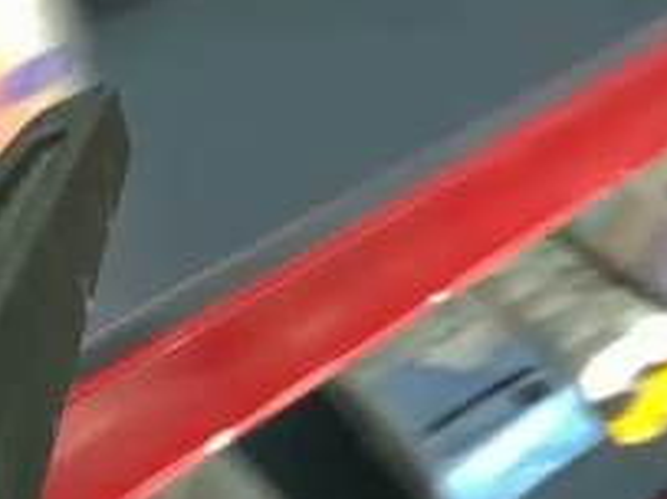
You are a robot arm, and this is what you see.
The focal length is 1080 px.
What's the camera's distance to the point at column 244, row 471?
The camera is 0.722 m from the point at column 244, row 471.
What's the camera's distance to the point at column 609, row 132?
The camera is 0.379 m from the point at column 609, row 132.
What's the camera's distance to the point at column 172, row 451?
The camera is 0.328 m from the point at column 172, row 451.
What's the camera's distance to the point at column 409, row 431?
The camera is 0.719 m from the point at column 409, row 431.
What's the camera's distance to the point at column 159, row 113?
The camera is 0.379 m from the point at column 159, row 113.
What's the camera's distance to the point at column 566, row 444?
The camera is 0.729 m from the point at column 566, row 444.
